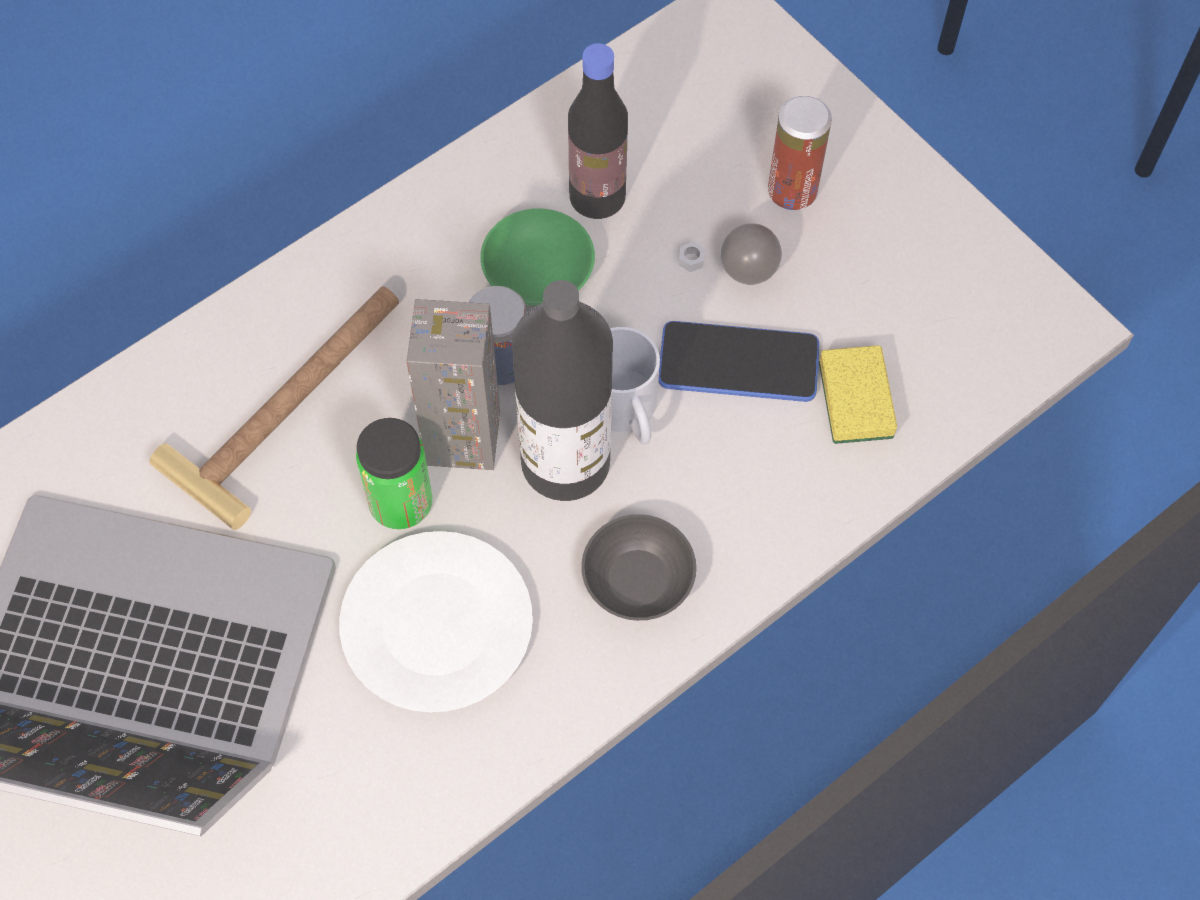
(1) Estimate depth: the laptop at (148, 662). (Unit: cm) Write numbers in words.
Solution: one hundred sixty-seven centimetres
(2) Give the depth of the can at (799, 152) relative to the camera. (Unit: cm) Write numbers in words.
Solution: one hundred eighty-one centimetres
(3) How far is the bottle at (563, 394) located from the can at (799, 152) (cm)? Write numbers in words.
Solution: forty-two centimetres
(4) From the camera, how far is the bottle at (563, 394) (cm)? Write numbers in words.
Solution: one hundred fifty-six centimetres
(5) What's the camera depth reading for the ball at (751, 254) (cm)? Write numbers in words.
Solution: one hundred eighty-two centimetres
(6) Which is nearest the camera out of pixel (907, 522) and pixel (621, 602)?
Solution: pixel (621, 602)
